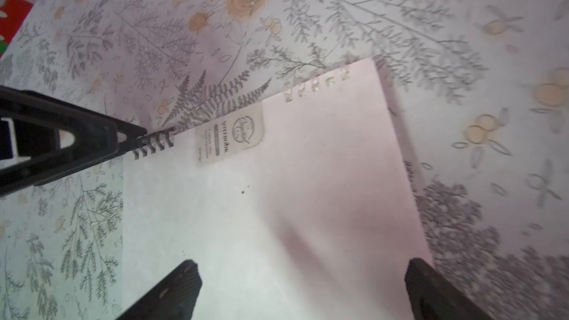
Input: Relative to the claw's center line in the wrist camera, how far up or down is the pink notebook near (313, 169)?
Output: 1.6 cm up
Input: How far left or right should I steer the arm to line up with the pink notebook near (313, 169)?
Output: 0.7 cm to the right
Input: how far in front of the tool tip is the pink notebook near (313, 169), along the approach
A. 5.8 cm
B. 1.9 cm
C. 3.3 cm
D. 1.1 cm
Output: A.
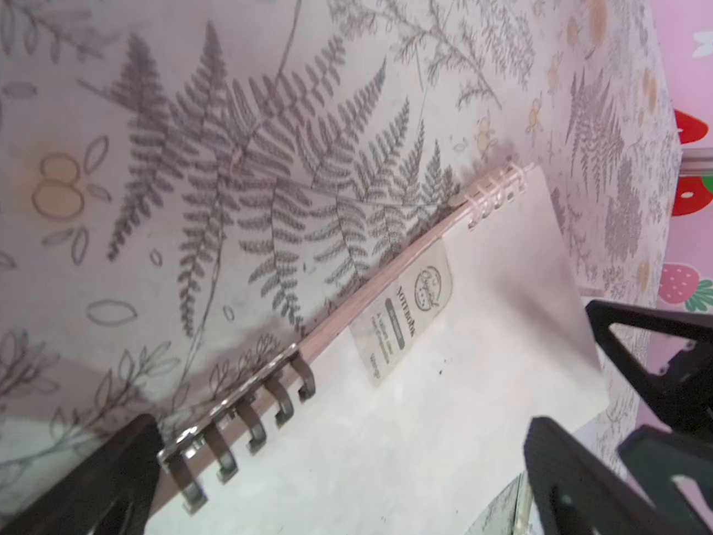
Input: How far left or right should I steer the arm to line up with the dark coil near (255, 428)?
A. 3.0 cm to the right
B. 3.0 cm to the left
Output: B.
Input: how far in front of the tool tip is the dark coil near (255, 428), along the approach
Output: 1.1 cm
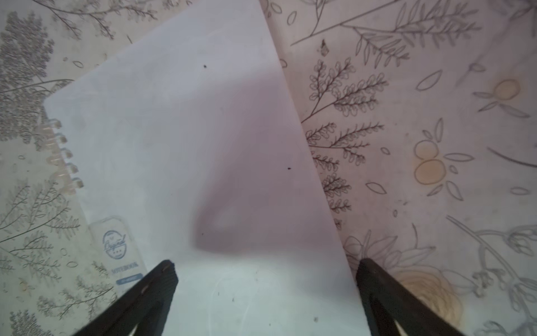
Input: How far left or right should I steer the arm to line up with the label near (115, 247)?
A. 10.6 cm to the right
B. 10.6 cm to the left
Output: B.
Input: how far in front of the tool tip is the light coil near (63, 154), along the approach
A. 5.9 cm
B. 3.4 cm
Output: A.
